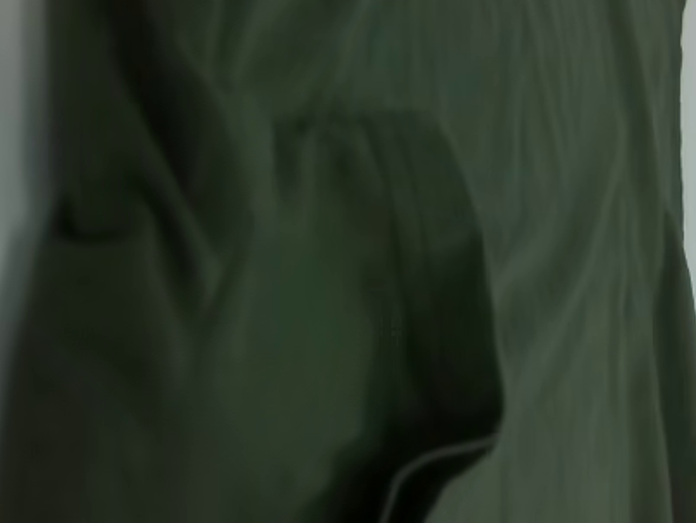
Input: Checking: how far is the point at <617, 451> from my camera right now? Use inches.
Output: ~16.6 inches.
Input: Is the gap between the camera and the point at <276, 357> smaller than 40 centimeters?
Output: Yes.
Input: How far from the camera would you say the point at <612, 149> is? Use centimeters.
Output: ~46.5 centimeters.
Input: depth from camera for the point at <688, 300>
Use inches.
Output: ~21.1 inches.
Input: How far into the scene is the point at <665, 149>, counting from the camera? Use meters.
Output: ~0.578 meters.
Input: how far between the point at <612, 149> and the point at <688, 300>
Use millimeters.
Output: ~111 millimeters.
